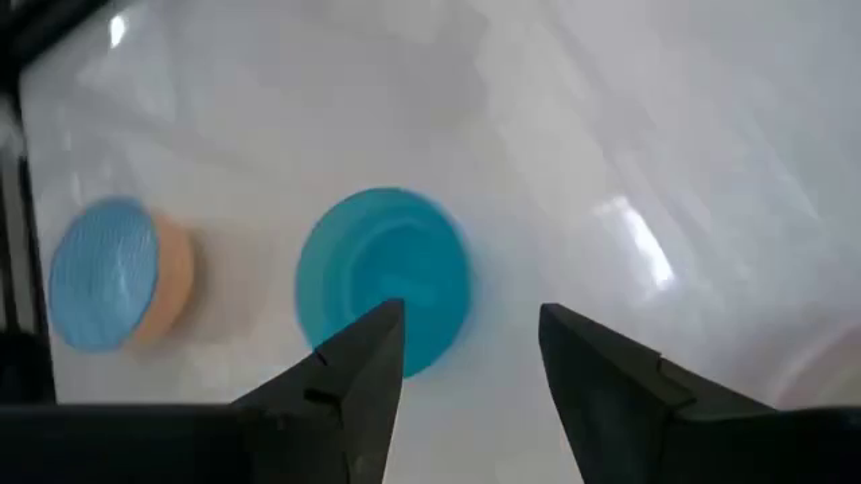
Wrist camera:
Is the tool tip left of the blue bowl near (x=384, y=253)?
No.

From the fingertips, how far forward (along the gripper axis) is the blue bowl near (x=384, y=253), in millimetres? Write numbers in words.
One hundred eighty-five millimetres.

